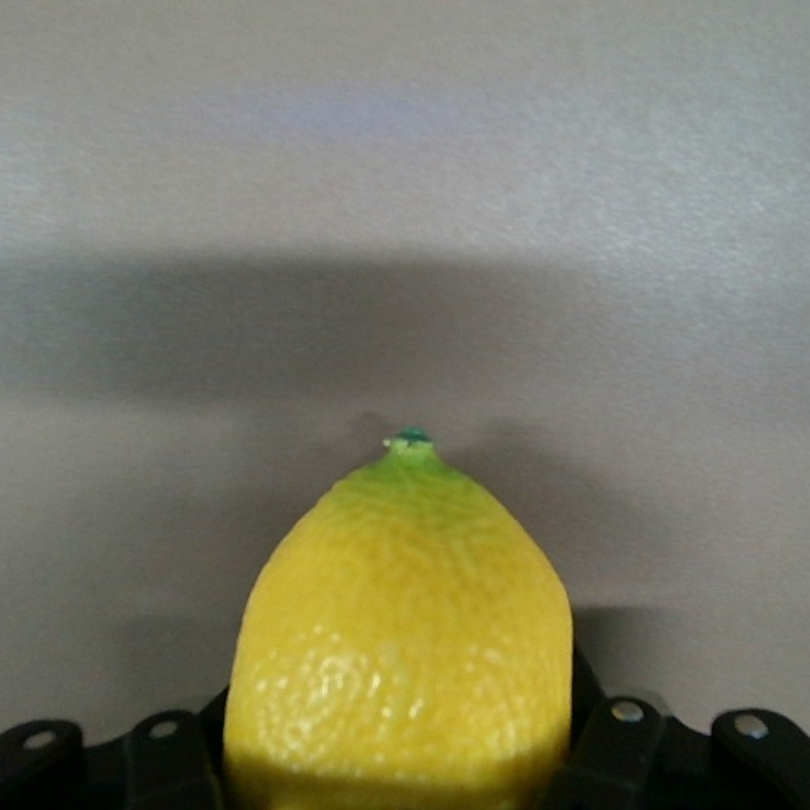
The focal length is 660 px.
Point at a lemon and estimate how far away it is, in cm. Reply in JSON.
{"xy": [400, 682], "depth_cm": 9.5}
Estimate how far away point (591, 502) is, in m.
0.144
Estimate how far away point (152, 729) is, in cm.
11.0
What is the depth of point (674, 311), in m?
0.134
